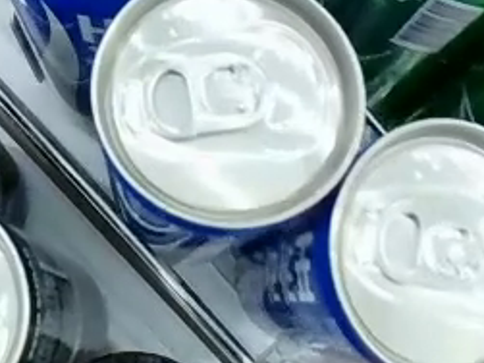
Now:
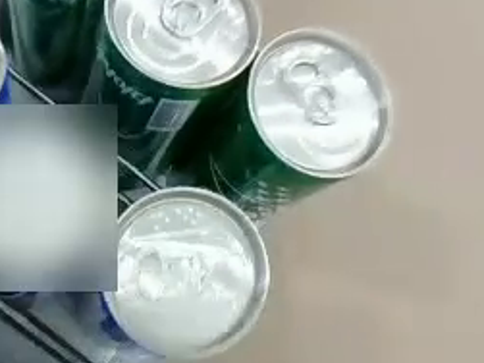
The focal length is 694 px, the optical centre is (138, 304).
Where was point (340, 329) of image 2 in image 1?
out of view
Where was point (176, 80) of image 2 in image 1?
out of view
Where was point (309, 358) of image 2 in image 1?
out of view
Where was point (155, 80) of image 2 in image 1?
out of view
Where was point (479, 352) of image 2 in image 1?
out of view
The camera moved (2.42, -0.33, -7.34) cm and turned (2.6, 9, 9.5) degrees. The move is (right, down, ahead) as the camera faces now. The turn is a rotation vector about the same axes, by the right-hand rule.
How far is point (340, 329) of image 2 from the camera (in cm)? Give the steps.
In image 1: out of view, so can't triangulate
Depth ≈ 36.7 cm
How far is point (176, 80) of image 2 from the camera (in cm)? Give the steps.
In image 1: out of view, so can't triangulate
Depth ≈ 20.9 cm
